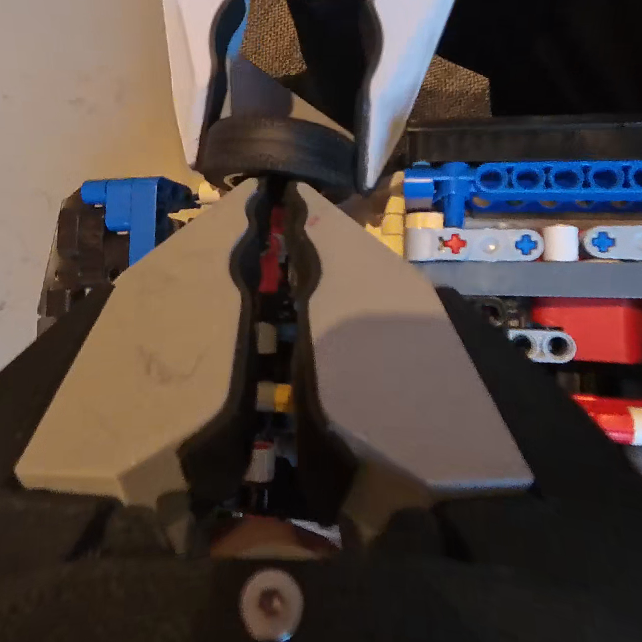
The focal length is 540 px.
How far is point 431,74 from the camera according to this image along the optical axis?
865 millimetres

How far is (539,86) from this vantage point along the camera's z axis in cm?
37.9

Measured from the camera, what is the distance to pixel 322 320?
0.089 metres

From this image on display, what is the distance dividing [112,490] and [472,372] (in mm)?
51

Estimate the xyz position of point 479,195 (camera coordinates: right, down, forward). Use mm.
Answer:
(37, -31, 127)

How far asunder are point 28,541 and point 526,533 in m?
0.055

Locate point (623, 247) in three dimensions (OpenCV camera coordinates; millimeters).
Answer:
(67, -18, 124)

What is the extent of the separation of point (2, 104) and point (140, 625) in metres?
0.217

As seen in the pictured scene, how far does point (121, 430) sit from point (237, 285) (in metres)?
0.033

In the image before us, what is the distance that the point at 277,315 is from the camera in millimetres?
143

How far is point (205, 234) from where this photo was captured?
104 millimetres

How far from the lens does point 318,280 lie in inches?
3.82

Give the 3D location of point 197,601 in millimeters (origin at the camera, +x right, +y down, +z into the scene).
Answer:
(-12, 25, 54)

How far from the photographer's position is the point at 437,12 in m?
0.134

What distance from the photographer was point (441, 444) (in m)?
0.074

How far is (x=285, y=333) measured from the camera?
143 millimetres
